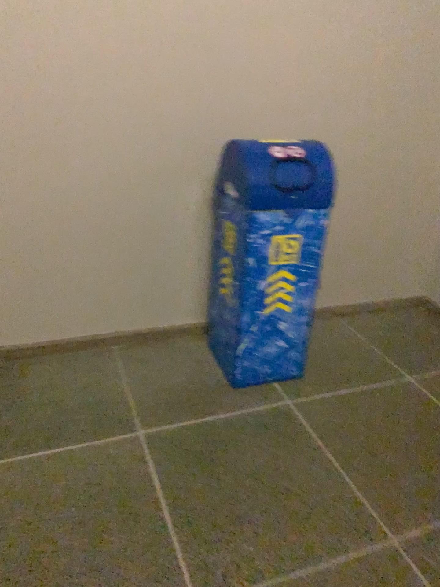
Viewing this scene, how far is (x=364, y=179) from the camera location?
8.85 feet

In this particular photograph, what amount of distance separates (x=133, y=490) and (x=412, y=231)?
2232 millimetres

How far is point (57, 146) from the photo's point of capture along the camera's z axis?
206 centimetres

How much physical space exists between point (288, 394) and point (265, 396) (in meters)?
0.11

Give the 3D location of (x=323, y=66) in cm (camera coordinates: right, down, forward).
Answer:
(50, -105, 233)

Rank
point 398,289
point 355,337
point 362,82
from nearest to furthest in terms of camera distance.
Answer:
point 362,82 → point 355,337 → point 398,289

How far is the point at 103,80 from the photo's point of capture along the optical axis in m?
2.01

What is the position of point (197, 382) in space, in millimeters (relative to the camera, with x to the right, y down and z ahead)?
(-103, 447, 2279)

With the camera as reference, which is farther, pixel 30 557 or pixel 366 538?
pixel 366 538

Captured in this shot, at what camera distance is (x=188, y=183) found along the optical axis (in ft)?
7.68

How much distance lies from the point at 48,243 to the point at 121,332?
61cm

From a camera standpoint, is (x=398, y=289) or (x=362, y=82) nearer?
(x=362, y=82)

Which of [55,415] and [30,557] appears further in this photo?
[55,415]

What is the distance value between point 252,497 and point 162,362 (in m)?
0.89

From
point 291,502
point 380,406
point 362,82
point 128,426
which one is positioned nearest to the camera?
point 291,502

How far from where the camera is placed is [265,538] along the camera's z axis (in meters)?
1.56

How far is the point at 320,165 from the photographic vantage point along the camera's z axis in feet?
6.53

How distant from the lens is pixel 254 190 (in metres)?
1.90

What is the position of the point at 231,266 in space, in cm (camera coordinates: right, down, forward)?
(5, -9, 204)

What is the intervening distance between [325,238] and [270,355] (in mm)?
866

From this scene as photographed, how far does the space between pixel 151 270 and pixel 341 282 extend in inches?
46.9

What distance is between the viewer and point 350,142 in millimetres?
2566

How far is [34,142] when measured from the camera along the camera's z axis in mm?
2018
